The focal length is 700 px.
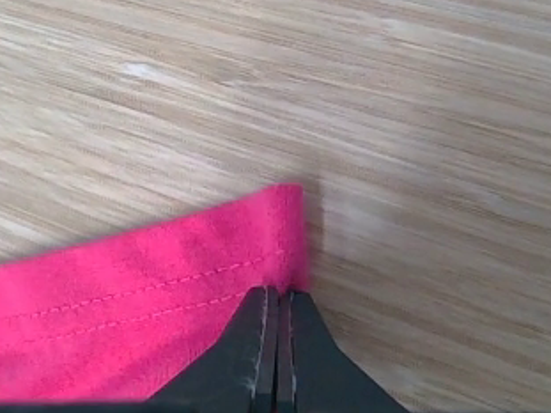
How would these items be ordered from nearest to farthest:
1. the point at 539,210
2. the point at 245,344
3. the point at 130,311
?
the point at 245,344
the point at 539,210
the point at 130,311

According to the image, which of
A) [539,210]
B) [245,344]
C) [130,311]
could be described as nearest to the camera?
[245,344]

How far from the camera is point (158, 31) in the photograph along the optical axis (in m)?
0.164

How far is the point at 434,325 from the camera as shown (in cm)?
14.2

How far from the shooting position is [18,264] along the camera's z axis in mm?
177

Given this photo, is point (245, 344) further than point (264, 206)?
No

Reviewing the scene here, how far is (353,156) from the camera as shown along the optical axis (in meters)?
0.147

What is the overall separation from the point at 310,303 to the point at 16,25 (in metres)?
0.109

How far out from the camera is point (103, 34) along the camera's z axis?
0.556ft

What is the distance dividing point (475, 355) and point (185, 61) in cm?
9.1

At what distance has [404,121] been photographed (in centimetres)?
14.3

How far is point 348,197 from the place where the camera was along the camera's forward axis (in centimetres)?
14.8

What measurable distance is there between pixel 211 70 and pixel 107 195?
0.041 m

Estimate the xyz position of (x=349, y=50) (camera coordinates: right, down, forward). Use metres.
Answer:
(0.016, -0.033, 0.147)

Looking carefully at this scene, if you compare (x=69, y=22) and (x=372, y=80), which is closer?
(x=372, y=80)

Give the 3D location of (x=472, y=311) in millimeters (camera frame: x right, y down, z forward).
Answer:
(40, 21, 139)

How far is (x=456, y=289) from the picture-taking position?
0.140 m

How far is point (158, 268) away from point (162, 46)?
0.052 metres

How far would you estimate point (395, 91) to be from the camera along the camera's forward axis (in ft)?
0.470

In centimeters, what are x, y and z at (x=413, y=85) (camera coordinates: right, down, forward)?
(2.8, -2.5, 14.2)

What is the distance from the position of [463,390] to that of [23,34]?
13.6cm

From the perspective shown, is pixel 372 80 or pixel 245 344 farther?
pixel 372 80

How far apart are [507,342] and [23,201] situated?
123mm
